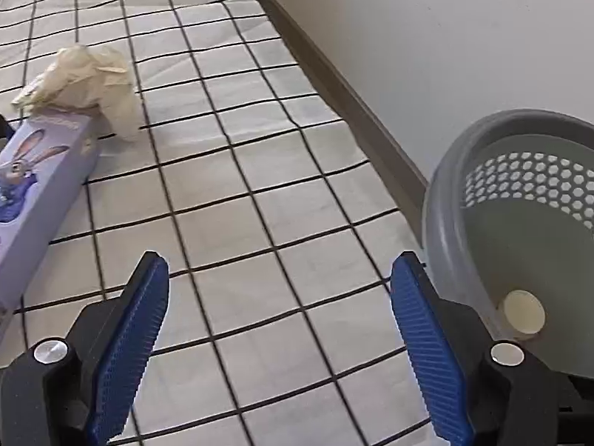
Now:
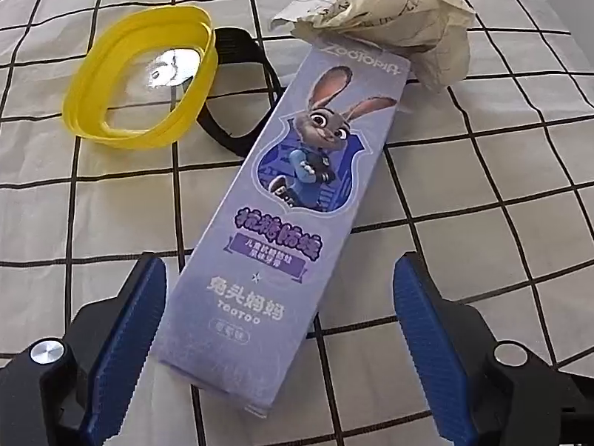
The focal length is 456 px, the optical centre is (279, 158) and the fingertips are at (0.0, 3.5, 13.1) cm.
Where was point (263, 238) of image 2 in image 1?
out of view
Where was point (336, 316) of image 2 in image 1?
[33, 299]
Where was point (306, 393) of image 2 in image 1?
[11, 347]
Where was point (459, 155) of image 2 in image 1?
[145, 181]
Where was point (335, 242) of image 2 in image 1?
[8, 241]
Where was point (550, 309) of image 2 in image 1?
[209, 293]
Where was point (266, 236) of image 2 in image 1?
out of view
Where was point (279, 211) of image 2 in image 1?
out of view
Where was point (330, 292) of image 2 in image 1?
[30, 281]
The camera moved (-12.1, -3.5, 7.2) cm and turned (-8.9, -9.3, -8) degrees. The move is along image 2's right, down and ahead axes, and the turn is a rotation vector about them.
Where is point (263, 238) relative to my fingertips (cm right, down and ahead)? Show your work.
Same point in image 1: out of view, so can't triangulate
Depth by eye ≈ 14.3 cm
Right of the camera = (x − centre x) × depth / focal length = (263 − 279) × 14.3 / 456 = -0.5 cm
Down from the camera = (y − centre y) × depth / focal length = (238 − 158) × 14.3 / 456 = 2.5 cm
From the fingertips = (right, down, depth) − fingertips = (-0.5, 2.5, 14.3) − (0.0, 3.5, 13.1) = (-0.5, -1.0, 1.2) cm
Between the fingers? maybe
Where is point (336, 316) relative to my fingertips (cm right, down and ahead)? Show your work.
Same point in image 1: (33, 299)
Lens distortion: too large to triangulate
Depth by eye ≈ 16.1 cm
Right of the camera ≈ 2.1 cm
Down from the camera ≈ 5.8 cm
From the fingertips = (right, down, depth) − fingertips = (2.1, 5.8, 16.1) − (0.0, 3.5, 13.1) = (2.1, 2.3, 3.0) cm
Between the fingers? no
